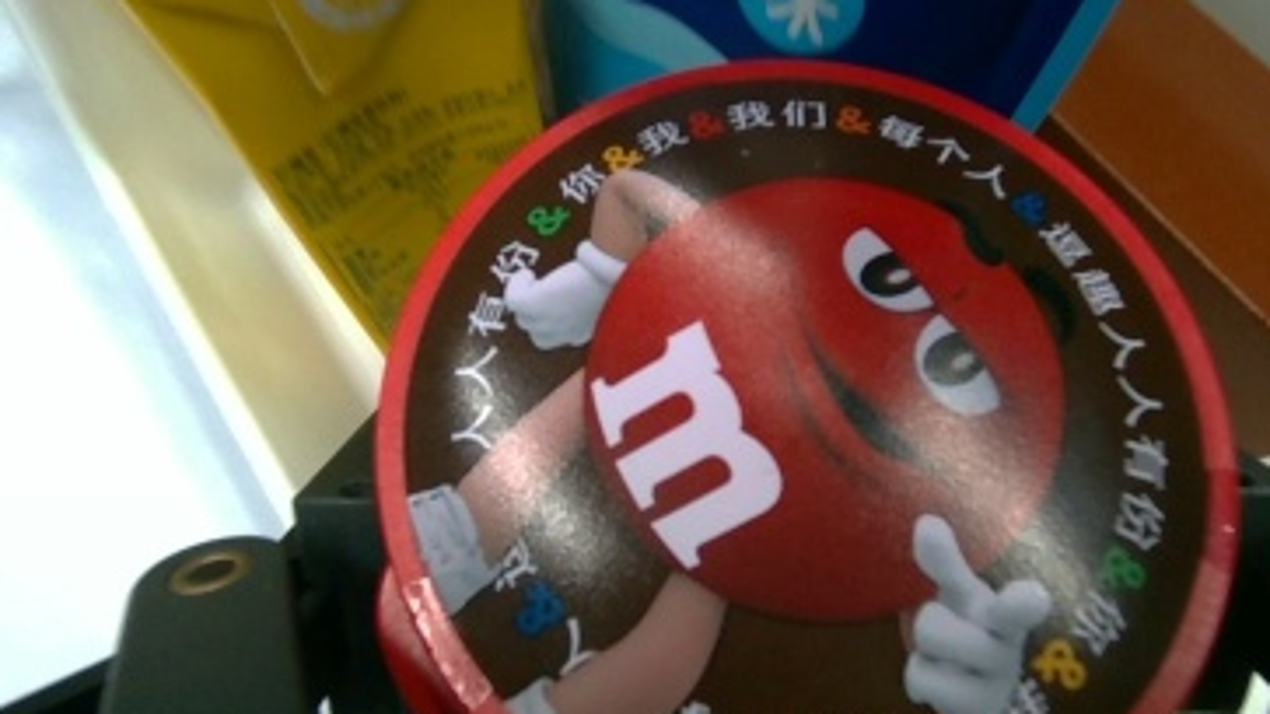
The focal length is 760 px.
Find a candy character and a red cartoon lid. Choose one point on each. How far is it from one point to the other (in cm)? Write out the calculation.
Candy character: at (816, 386), depth ≈ 5.1 cm
Red cartoon lid: at (806, 446), depth ≈ 4.9 cm
Offset in the image plane ≈ 0.4 cm
Depth offset = 5.1 - 4.9 = 0.2 cm
Total distance = sqrt(offset in the image plane^2 + depth offset^2) = sqrt(0.4^2 + 0.2^2) = 0.4 cm
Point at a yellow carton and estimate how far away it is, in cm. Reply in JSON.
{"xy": [341, 29], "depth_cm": 8.8}
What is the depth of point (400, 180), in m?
0.11
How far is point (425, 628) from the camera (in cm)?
4.7
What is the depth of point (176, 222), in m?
0.16
